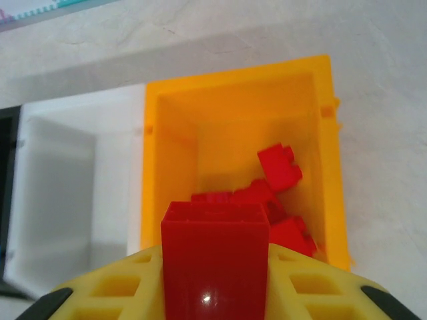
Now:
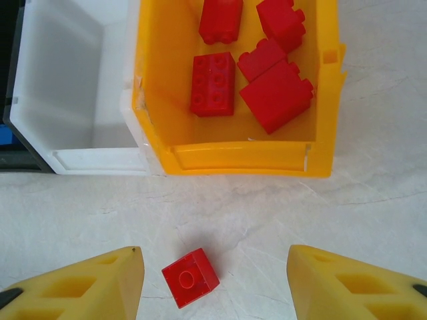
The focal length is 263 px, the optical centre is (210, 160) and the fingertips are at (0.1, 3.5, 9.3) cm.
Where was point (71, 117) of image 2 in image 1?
[68, 245]
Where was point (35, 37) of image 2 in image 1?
[28, 183]
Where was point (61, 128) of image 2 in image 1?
[58, 261]
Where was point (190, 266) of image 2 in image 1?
out of view
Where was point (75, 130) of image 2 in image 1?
[72, 256]
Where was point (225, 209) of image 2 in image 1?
out of view
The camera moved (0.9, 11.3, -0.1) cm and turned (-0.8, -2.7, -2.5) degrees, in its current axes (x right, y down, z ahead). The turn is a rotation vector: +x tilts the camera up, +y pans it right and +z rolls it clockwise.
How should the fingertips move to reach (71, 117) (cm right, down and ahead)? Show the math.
Same point in image 1: (68, 245)
Lens distortion: small
With the camera's turn undone = (68, 245) rotated by (0.8, 2.7, 2.5) degrees = (81, 233)
Parallax in y = 233 - 117 = 116 px
Pixels from centre = 233 - 160 = 73 px
Depth = (focal length · move down - pixels from centre · move ahead) / parallax = (263 · 11.3 - 73 · (-0.1)) / 116 = (2971.9 - (-7.3)) / 116 = 2979.2 / 116 = 25.7 cm
Right of the camera ≈ -13.7 cm
Down from the camera ≈ -4.3 cm
Offset = (right, down, depth) - fingertips = (-13.7, -4.3, 25.7) - (0.1, 3.5, 9.3) = (-13.8, -7.8, 16.4) cm
Between the fingers? no
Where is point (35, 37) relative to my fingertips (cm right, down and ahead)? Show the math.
Same point in image 1: (28, 183)
Lens distortion: small
With the camera's turn undone = (28, 183) rotated by (0.8, 2.7, 2.5) degrees = (45, 171)
Parallax in y = 171 - 37 = 134 px
Pixels from centre = 171 - 160 = 11 px
Depth = (focal length · move down - pixels from centre · move ahead) / parallax = (263 · 11.3 - 11 · (-0.1)) / 134 = (2971.9 - (-1.1)) / 134 = 2973 / 134 = 22.2 cm
Right of the camera ≈ -15.0 cm
Down from the camera ≈ -10.6 cm
Offset = (right, down, depth) - fingertips = (-15.0, -10.6, 22.2) - (0.1, 3.5, 9.3) = (-15.1, -14.1, 12.9) cm
Between the fingers? no
